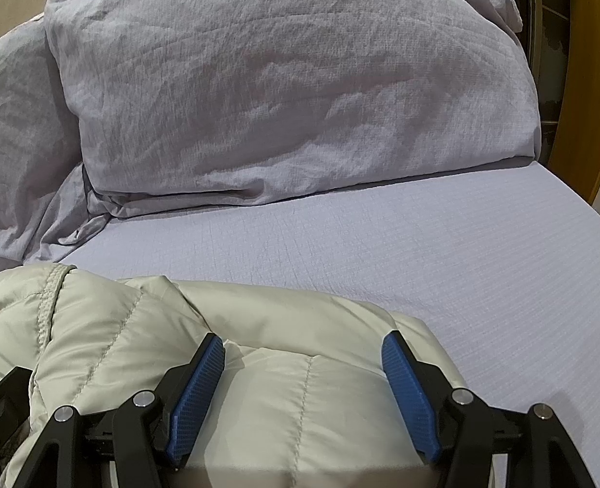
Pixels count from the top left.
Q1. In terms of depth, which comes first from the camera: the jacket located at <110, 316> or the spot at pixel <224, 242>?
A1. jacket located at <110, 316>

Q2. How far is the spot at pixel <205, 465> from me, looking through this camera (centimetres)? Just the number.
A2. 6.1

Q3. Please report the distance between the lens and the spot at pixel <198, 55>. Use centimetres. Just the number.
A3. 19.5

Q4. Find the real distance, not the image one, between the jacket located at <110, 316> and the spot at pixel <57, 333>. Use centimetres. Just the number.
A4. 2.7

